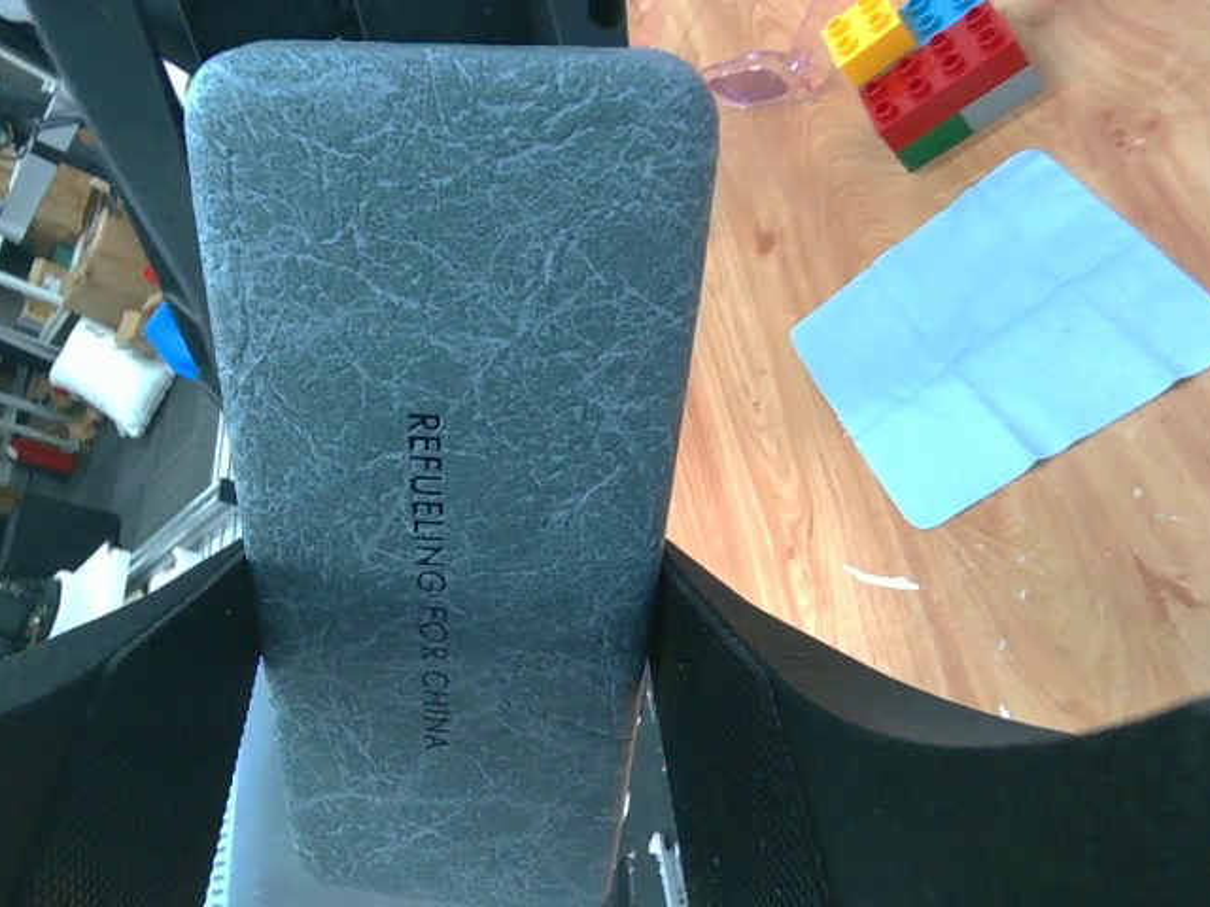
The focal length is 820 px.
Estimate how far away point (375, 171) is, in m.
0.10
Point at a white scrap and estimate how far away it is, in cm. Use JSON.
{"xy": [864, 577], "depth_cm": 36.6}
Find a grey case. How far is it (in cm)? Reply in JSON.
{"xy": [452, 193], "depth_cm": 9.6}
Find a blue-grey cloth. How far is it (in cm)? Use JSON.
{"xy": [1021, 322], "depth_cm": 35.0}
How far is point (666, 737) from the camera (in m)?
0.13
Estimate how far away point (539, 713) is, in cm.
12.7
